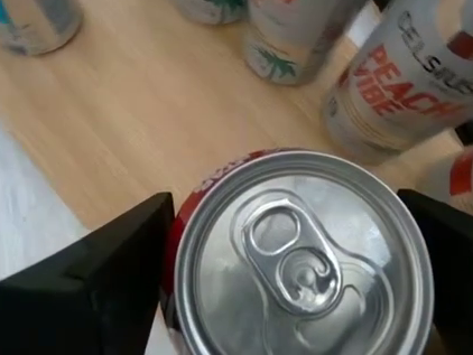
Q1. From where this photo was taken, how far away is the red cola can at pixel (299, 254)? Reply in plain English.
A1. Estimated at 7.7 cm.

